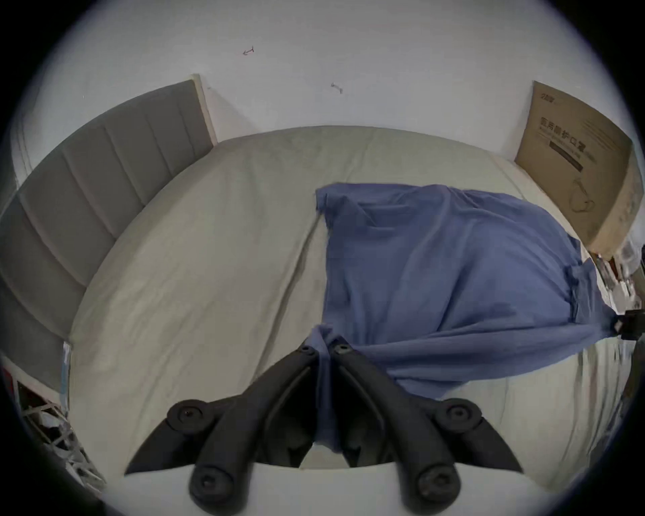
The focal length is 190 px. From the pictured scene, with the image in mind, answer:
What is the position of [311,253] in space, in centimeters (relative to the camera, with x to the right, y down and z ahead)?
(-1.4, -0.6, 23.3)

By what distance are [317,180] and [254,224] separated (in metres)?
0.153

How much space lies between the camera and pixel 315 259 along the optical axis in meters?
0.227

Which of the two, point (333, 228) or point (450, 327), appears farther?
point (333, 228)

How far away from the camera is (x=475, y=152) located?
511 millimetres

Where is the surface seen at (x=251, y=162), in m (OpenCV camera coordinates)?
(-0.191, -0.260, 0.450)

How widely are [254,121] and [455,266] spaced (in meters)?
0.903

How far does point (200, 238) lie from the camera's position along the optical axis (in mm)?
270

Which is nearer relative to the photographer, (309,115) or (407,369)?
(407,369)

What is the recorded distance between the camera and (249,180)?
37.6cm

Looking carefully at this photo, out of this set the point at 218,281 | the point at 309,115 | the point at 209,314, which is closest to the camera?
the point at 209,314

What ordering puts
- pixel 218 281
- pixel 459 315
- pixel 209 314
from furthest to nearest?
pixel 218 281 → pixel 209 314 → pixel 459 315

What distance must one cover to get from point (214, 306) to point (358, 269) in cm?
17.1

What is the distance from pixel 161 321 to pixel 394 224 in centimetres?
33.9

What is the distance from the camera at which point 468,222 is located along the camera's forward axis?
0.743ft

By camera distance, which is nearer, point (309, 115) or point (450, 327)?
point (450, 327)

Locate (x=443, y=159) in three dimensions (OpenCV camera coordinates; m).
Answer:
(0.338, -0.279, 0.421)

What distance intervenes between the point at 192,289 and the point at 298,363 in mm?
206

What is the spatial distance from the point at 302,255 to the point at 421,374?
0.598 ft

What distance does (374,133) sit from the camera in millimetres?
560

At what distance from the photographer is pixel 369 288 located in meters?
0.192

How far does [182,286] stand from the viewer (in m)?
0.214

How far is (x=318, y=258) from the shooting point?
227 millimetres
